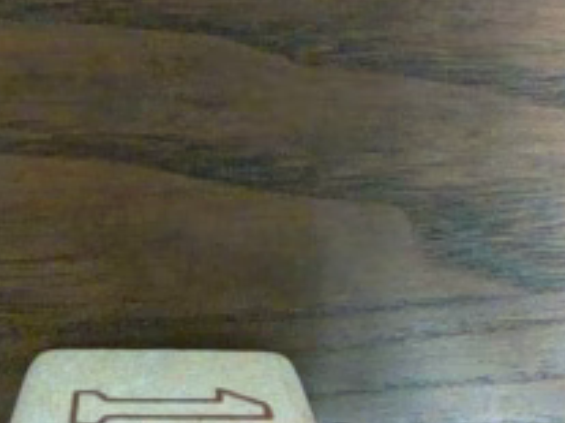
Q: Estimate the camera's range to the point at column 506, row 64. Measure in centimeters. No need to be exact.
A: 10 cm
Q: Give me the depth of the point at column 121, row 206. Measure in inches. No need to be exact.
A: 4 in
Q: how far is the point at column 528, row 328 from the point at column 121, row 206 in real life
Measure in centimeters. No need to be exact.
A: 5 cm
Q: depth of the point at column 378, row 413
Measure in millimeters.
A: 110 mm
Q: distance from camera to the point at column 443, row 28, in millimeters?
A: 101 mm
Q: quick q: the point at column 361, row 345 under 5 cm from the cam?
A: no
